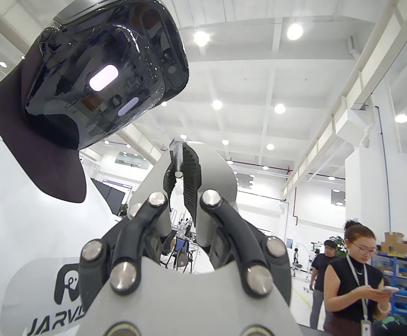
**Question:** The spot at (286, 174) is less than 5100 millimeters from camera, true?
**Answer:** no

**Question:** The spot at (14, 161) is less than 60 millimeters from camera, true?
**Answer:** no

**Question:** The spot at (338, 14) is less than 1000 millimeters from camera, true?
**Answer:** no

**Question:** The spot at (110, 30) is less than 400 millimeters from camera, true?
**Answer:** yes

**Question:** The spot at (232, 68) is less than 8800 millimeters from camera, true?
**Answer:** yes

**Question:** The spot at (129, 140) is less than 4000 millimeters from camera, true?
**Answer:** no

